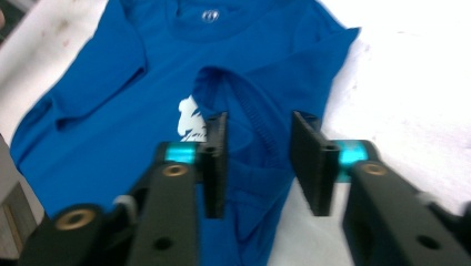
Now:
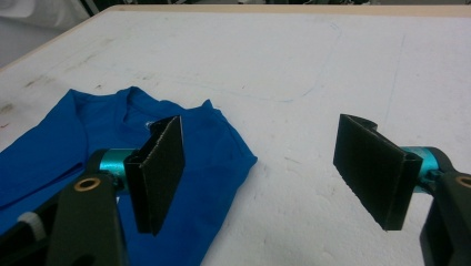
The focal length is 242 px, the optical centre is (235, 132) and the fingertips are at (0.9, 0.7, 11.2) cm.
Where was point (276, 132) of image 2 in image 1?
out of view
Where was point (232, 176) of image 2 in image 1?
[324, 60]
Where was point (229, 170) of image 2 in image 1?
[319, 52]
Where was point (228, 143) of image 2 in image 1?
[313, 21]
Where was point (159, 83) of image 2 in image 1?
out of view
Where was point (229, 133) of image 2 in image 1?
[313, 9]
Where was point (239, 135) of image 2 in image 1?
[326, 10]
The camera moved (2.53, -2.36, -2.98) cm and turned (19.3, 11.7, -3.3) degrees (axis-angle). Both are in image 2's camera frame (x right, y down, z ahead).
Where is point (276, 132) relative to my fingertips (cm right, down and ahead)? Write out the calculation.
Same point in image 1: out of view, so can't triangulate
Depth by eye: about 22.4 cm
Right of the camera = (x - centre x) * depth / focal length = (276 - 235) * 22.4 / 242 = 3.8 cm
Down from the camera = (y - centre y) * depth / focal length = (132 - 132) * 22.4 / 242 = 0.0 cm
From the fingertips = (right, down, depth) - fingertips = (3.8, 0.0, 22.4) - (0.9, 0.7, 11.2) = (2.9, -0.7, 11.2) cm
Between the fingers? no
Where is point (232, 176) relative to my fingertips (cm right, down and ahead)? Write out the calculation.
Same point in image 1: (324, 60)
Lens distortion: small
Without the rotation = (324, 60) rotated by (-19.3, -11.7, 3.3) degrees = (270, 149)
Disparity in x = 270 - 232 = 38 px
Pixels from centre = 270 - 235 = 35 px
Depth = (focal length * move right - pixels from centre * move ahead) / disparity = (242 * 2.53 - 35 * (-2.98)) / 38 = (612.26 - (-104.3)) / 38 = 716.56 / 38 = 18.9 cm
Right of the camera = (x - centre x) * depth / focal length = (232 - 235) * 18.9 / 242 = -0.2 cm
Down from the camera = (y - centre y) * depth / focal length = (176 - 132) * 18.9 / 242 = 3.4 cm
From the fingertips = (right, down, depth) - fingertips = (-0.2, 3.4, 18.9) - (0.9, 0.7, 11.2) = (-1.1, 2.7, 7.7) cm
Between the fingers? no
